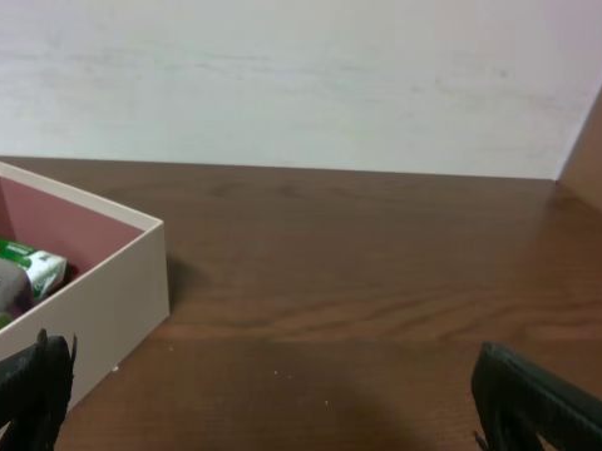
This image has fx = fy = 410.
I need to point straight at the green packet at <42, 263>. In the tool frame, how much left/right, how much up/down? Left 7.6 inches, down 4.0 inches.
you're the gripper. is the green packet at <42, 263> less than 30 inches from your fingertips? Yes.
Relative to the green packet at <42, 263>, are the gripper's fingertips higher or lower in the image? Lower.
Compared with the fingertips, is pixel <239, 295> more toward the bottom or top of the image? Top.
